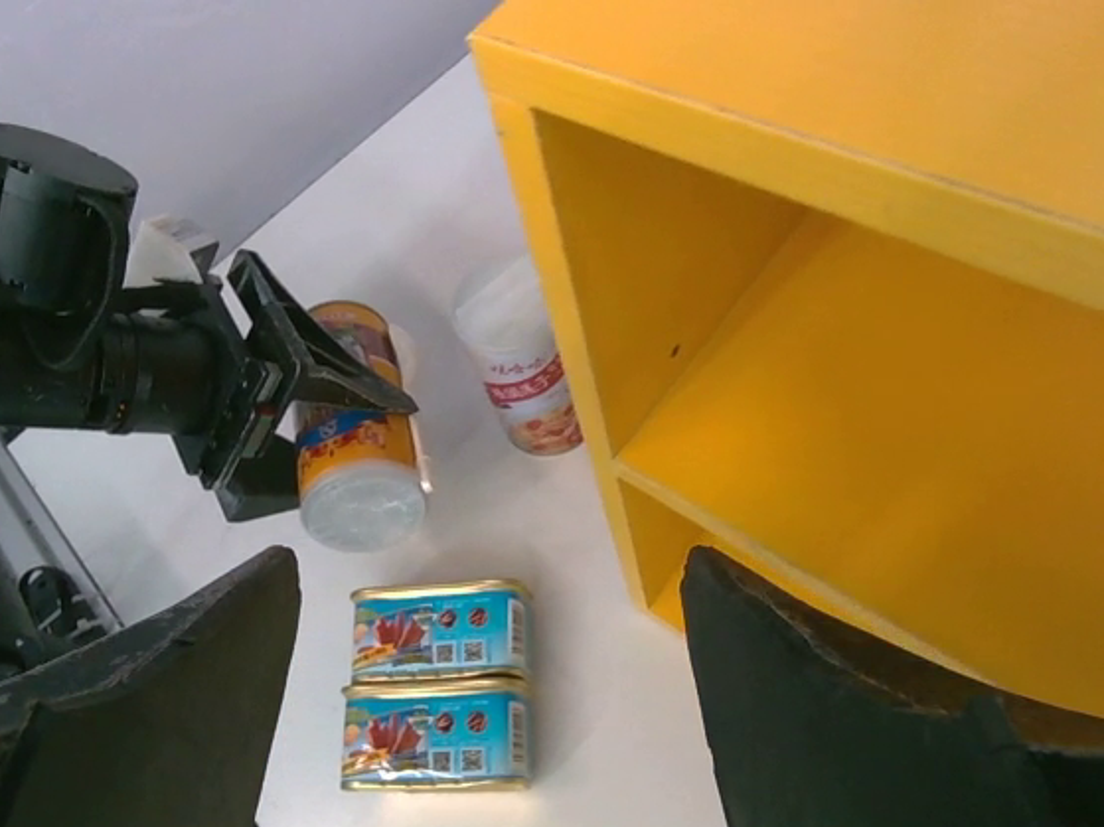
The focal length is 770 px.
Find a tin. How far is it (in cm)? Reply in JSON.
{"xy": [423, 735], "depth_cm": 38.4}
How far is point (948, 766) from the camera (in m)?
0.07
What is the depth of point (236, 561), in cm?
52.0
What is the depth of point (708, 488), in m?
0.26
